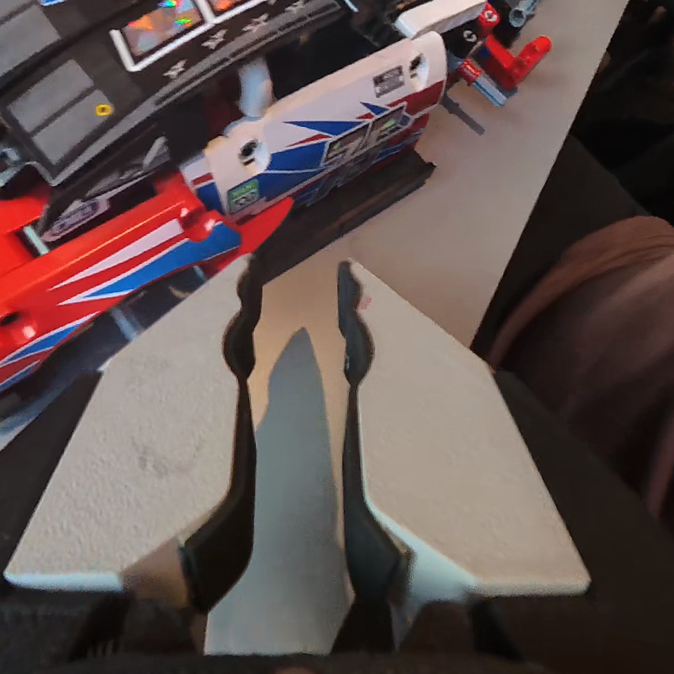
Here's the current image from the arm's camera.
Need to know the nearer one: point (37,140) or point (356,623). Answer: When point (37,140) and point (356,623) are compared by distance to the camera, the closer is point (37,140).
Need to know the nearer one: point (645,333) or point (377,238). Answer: When point (645,333) and point (377,238) are compared by distance to the camera, the closer is point (377,238).
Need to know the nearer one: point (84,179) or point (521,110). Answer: When point (84,179) and point (521,110) are compared by distance to the camera, the closer is point (84,179).
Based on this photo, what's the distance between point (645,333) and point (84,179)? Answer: From point (645,333) to point (84,179) it is 9 inches.
